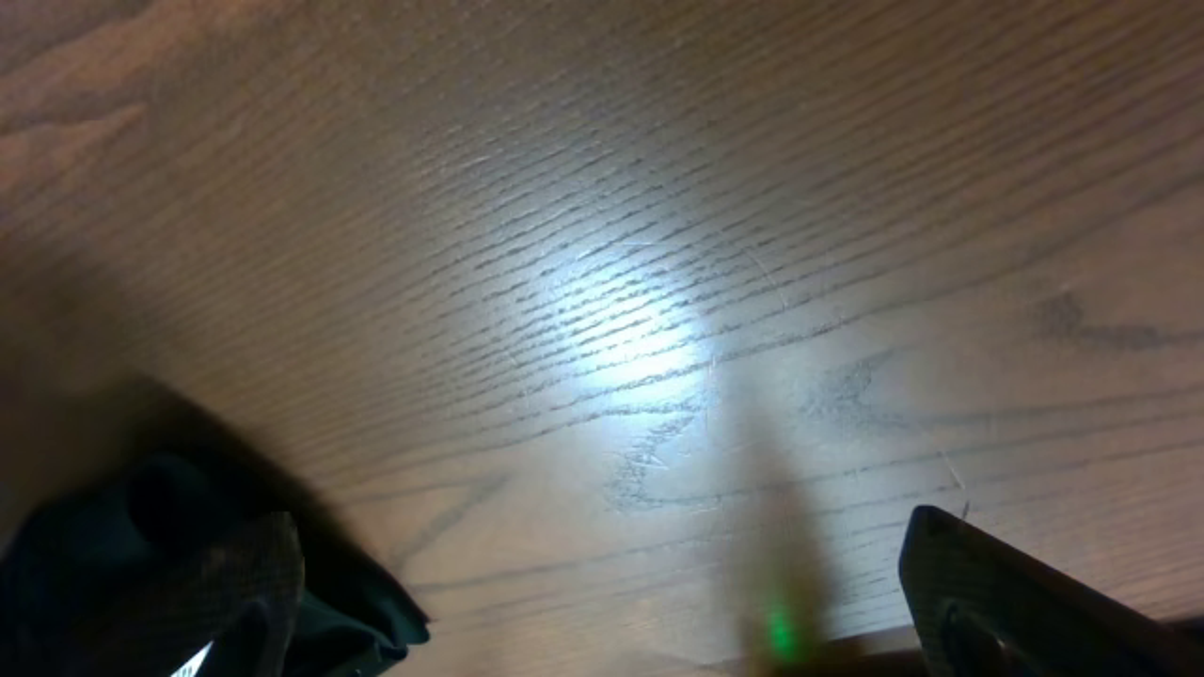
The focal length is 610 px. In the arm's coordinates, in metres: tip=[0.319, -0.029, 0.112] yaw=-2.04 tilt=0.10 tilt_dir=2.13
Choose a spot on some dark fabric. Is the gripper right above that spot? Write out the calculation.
Dark fabric: pixel (110, 536)
Where the gripper would land: (618, 255)
Offset right in the image ~ -0.218 m
Offset up in the image ~ -0.129 m
Image right, in the arm's axes = (cos(yaw), sin(yaw)) = (cos(-2.04), sin(-2.04)) = (-0.452, -0.892)
Image up, in the arm's axes = (-sin(yaw), cos(yaw)) = (0.892, -0.452)
Move = offset right * image right + offset up * image up = -0.218 * (-0.452, -0.892) + (-0.129) * (0.892, -0.452) = (-0.017, 0.253) m
Target = tip + move = (0.319, -0.029) + (-0.017, 0.253) = (0.302, 0.224) m
Distance to move = sqrt((-0.017)**2 + 0.253**2) = 0.254 m
Lined up (within 0.02 m)? 0.254 >= 0.02, so no
